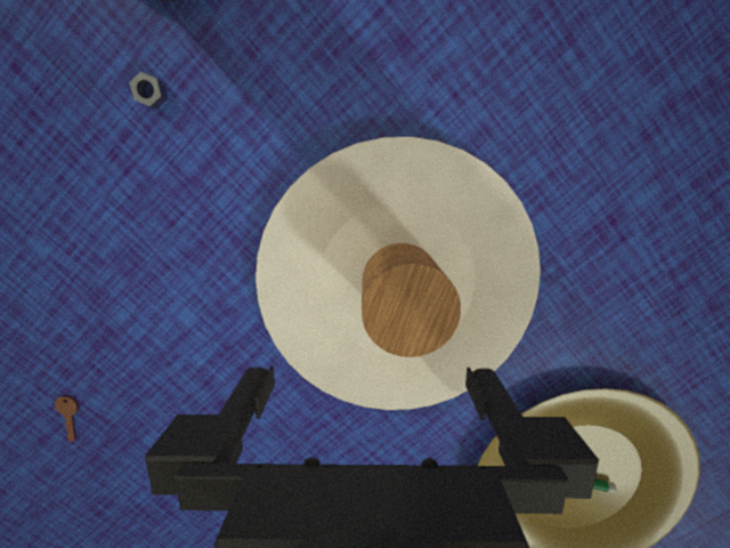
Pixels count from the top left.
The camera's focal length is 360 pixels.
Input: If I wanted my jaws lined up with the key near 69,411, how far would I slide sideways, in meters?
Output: 0.272 meters to the left.
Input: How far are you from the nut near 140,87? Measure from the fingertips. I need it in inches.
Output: 10.1 inches.
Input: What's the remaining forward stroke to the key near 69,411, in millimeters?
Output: 128 millimeters.
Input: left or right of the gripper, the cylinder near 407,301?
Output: Right.
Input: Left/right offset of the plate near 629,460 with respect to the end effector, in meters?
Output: 0.246 meters to the right.
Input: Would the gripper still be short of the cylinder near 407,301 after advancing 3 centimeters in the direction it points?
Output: Yep.
